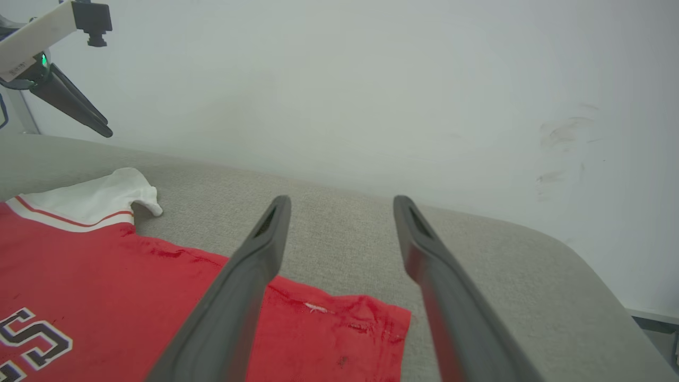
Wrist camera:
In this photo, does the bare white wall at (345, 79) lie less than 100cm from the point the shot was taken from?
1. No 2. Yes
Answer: 2
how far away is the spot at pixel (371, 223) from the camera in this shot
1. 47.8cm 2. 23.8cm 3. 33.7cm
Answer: 3
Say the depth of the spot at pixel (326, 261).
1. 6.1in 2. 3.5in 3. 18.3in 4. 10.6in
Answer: 4
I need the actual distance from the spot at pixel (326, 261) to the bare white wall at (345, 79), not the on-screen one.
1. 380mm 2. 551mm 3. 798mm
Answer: 1
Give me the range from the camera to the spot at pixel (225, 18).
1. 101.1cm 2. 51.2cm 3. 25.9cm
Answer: 2
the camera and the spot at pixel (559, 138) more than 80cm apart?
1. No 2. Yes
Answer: 1
